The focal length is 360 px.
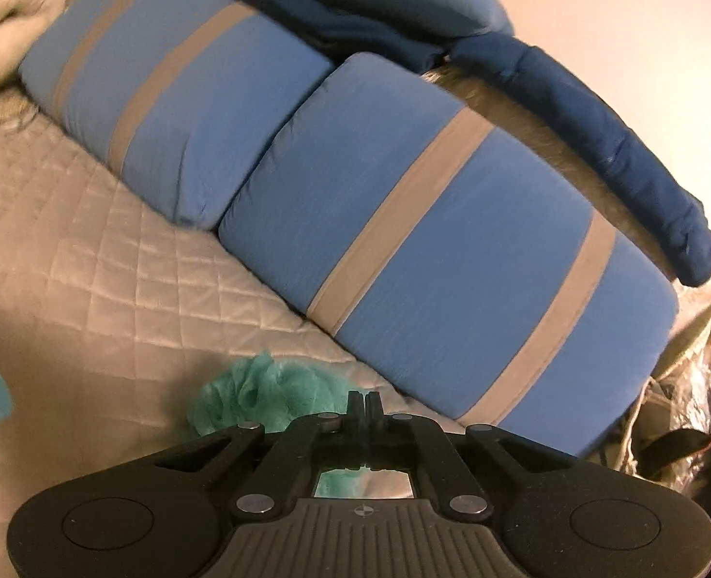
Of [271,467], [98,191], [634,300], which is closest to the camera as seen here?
[271,467]

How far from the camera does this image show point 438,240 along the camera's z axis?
36.3cm

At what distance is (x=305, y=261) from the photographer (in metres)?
0.391

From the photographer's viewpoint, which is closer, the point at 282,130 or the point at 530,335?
the point at 530,335

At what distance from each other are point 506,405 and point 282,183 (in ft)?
1.167

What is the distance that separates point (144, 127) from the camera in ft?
1.259

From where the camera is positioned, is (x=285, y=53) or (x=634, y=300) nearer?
(x=634, y=300)

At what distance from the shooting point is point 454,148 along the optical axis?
36.4 cm

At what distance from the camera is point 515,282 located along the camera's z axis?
13.96 inches

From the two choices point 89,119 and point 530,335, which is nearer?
point 530,335

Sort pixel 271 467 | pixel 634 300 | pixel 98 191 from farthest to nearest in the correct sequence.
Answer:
pixel 98 191 → pixel 634 300 → pixel 271 467

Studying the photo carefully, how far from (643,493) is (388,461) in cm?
7.2

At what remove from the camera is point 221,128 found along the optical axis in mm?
391

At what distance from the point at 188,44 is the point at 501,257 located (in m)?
0.483

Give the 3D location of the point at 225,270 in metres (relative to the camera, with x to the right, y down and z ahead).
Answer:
(-0.147, -0.022, 0.395)

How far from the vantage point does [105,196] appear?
0.375 m

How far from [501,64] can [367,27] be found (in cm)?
18.1

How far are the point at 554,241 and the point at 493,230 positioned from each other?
0.240 feet

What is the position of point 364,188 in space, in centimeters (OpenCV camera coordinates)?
(0.9, -10.7, 37.3)

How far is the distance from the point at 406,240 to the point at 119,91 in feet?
1.472

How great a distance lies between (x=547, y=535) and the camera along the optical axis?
0.145 ft

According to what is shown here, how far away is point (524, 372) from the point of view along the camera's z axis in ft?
1.176

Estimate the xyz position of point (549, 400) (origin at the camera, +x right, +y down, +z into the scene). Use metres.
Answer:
(0.221, 0.125, 0.357)
